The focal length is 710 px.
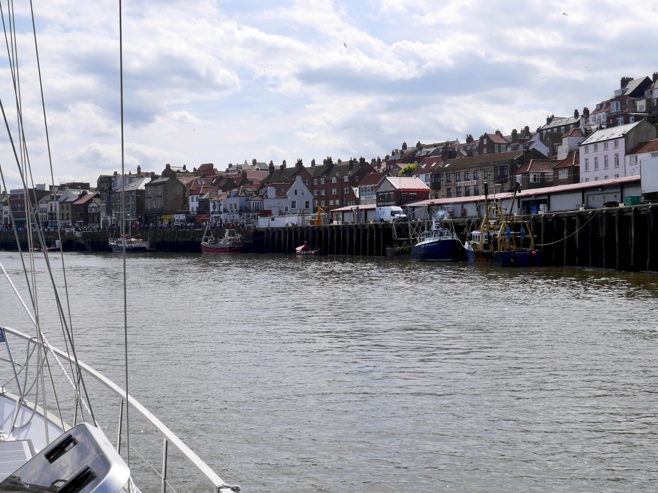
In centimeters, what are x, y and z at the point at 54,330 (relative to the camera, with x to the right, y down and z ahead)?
(-859, 264, 2171)

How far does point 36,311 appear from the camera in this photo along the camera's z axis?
475 cm

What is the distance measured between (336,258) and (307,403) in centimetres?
5786

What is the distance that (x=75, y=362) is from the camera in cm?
454

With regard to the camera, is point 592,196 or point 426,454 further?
point 592,196

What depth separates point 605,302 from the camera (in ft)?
90.0

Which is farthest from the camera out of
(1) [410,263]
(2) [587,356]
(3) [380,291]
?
(1) [410,263]

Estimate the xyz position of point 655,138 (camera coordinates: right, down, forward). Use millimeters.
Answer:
(36347, -12052, 80987)

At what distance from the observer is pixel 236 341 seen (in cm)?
1929

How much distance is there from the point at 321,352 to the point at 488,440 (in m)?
7.36

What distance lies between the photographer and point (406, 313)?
2518 centimetres

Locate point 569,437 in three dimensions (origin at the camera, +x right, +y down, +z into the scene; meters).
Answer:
(3.54, 2.82, 10.65)

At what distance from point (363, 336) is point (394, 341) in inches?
50.9

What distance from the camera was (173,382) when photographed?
14212 mm

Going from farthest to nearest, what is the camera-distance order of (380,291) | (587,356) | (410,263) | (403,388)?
(410,263) → (380,291) → (587,356) → (403,388)

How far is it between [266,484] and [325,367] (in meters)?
6.81

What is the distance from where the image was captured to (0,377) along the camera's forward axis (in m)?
14.7

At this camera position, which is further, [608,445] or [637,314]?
[637,314]

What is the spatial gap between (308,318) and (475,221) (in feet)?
138

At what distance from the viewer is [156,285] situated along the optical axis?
39.8 meters

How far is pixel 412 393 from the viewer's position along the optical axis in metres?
13.1

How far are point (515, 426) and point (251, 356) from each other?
745 cm

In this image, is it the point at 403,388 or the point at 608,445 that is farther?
the point at 403,388
